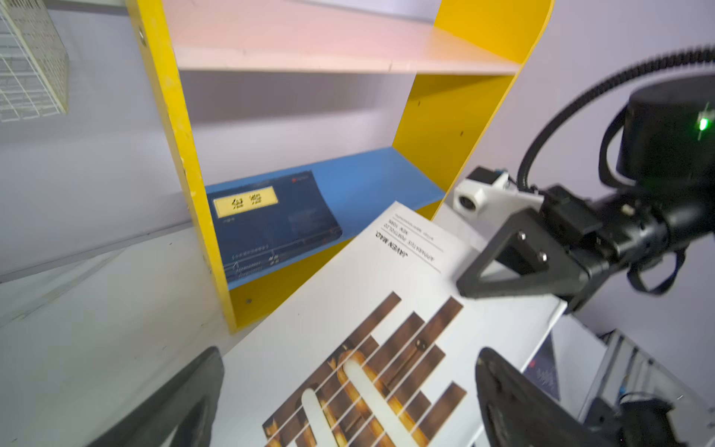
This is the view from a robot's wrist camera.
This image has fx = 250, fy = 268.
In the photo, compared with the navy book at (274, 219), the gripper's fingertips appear lower.
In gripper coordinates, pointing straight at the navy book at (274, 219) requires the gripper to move down.
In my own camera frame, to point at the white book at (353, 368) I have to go down.
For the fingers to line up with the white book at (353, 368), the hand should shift 0.4 cm right.
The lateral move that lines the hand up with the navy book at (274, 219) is 11.6 cm left.
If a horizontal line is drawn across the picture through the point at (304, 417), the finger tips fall above it.
